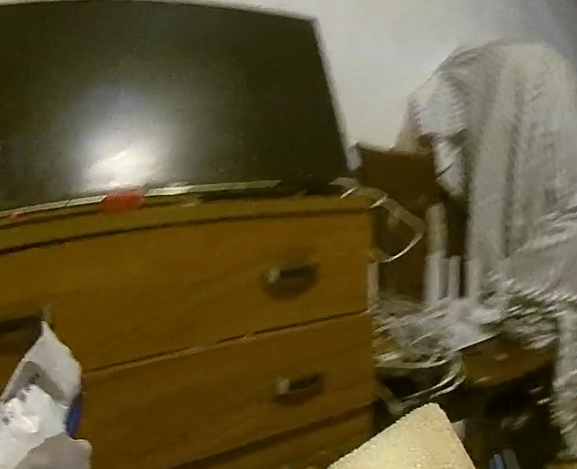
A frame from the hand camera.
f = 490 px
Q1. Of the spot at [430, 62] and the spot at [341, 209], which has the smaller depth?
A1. the spot at [341, 209]

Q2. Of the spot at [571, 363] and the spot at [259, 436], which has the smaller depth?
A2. the spot at [259, 436]

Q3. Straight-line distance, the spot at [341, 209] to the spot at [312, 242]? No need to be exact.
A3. about 8 cm

